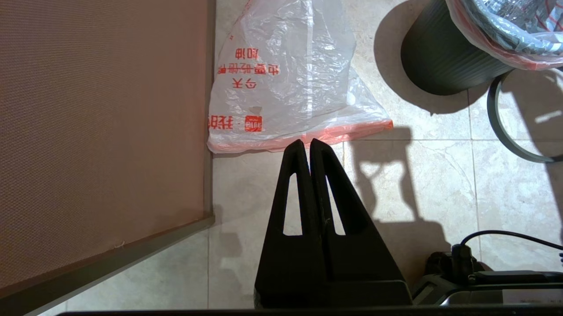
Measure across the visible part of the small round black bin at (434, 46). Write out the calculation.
True size ~ 17.7 cm
Opposite edges: (412, 25), (474, 86)
Size in pixels = sqrt((474 - 412)**2 + (86 - 25)**2) = 87 px
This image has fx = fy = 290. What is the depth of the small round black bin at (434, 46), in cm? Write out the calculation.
Distance from the camera = focal length * true size / size in pixels = 290 * 17.7 / 87 = 59.0 cm
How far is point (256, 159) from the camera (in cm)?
66.3
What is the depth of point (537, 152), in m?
0.67
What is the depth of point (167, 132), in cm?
41.7
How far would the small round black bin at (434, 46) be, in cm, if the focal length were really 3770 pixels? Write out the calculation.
Distance from the camera = focal length * true size / size in pixels = 3770 * 17.7 / 87 = 767.0 cm
